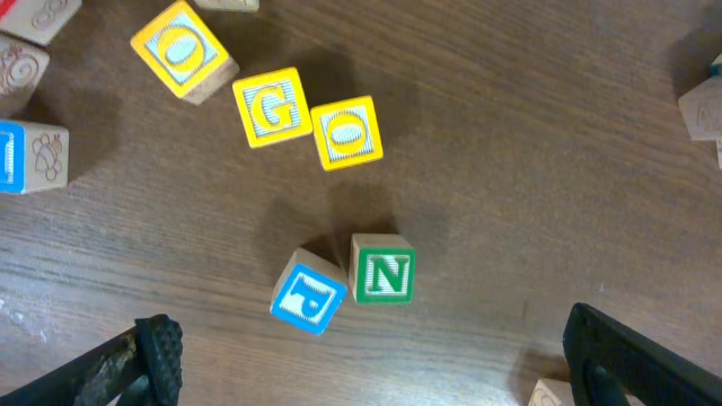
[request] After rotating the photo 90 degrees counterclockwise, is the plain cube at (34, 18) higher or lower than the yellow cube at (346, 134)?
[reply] lower
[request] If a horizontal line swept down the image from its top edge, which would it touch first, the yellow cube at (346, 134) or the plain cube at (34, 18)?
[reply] the plain cube
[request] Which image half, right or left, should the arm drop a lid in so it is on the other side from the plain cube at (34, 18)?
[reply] right
